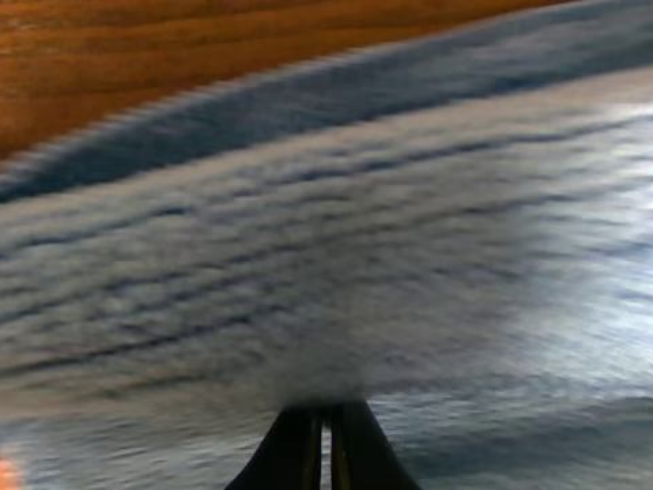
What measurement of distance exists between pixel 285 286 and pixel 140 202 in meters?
0.03

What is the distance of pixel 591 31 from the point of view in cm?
9.4

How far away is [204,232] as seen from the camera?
9.0cm

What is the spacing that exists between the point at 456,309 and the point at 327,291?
29mm

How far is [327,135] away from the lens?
8.9cm

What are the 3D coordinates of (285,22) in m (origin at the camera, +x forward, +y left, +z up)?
(0.087, 0.008, 0.044)

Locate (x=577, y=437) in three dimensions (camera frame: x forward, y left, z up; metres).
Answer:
(0.108, -0.062, -0.047)

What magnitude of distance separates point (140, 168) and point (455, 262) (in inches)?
2.66

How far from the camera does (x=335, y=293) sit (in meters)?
0.09

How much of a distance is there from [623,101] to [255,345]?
9.3cm

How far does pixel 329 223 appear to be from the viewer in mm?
91

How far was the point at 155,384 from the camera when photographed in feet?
0.31

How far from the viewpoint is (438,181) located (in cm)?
9.2

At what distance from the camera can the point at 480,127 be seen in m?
0.09

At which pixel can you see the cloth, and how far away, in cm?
(431, 272), 9.6 cm
